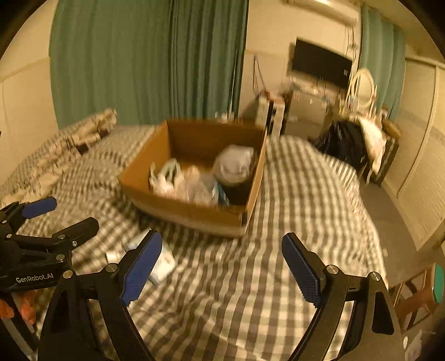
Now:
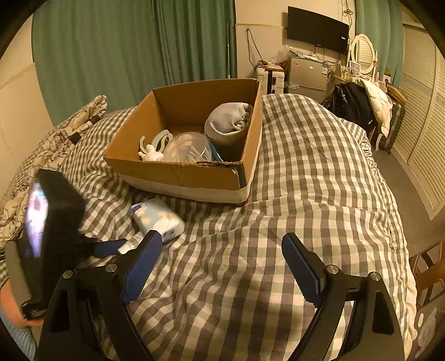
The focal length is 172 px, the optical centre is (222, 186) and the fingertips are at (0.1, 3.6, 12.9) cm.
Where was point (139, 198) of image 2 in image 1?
[146, 222]
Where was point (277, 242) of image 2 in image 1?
[268, 272]
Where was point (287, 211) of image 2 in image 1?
[277, 247]
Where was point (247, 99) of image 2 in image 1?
[252, 143]
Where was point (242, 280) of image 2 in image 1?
[239, 299]
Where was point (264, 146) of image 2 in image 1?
[262, 187]
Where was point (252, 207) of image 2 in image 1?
[248, 242]
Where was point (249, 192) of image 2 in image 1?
[247, 228]
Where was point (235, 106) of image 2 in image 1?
[243, 154]
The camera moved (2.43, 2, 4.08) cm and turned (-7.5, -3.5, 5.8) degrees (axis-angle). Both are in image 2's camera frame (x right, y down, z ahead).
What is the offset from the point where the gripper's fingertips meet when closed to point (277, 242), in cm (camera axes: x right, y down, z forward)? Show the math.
Same point in image 1: (268, 272)
Lens distortion: too large to triangulate
Estimated depth ≈ 15.7 cm
Right of the camera ≈ 5.5 cm
Down from the camera ≈ 5.6 cm
From the fingertips = (right, down, depth) - fingertips = (5.5, 5.6, 15.7) - (0.1, 3.6, 12.9) = (5.4, 2.0, 2.8) cm
Would the fingertips close on that exact spot? no
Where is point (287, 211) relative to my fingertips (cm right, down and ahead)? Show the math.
Same point in image 1: (277, 247)
Lens distortion: small
With the camera's turn undone = (277, 247) rotated by (7.5, 3.5, -5.8) degrees = (291, 218)
Parallax in y = 218 - 211 = 7 px, too small to triangulate
Estimated depth ≈ 18.8 cm
Right of the camera ≈ 7.5 cm
Down from the camera ≈ 2.9 cm
From the fingertips = (right, down, depth) - fingertips = (7.5, 2.9, 18.8) - (0.1, 3.6, 12.9) = (7.4, -0.7, 5.9) cm
Would the fingertips close on that exact spot? no
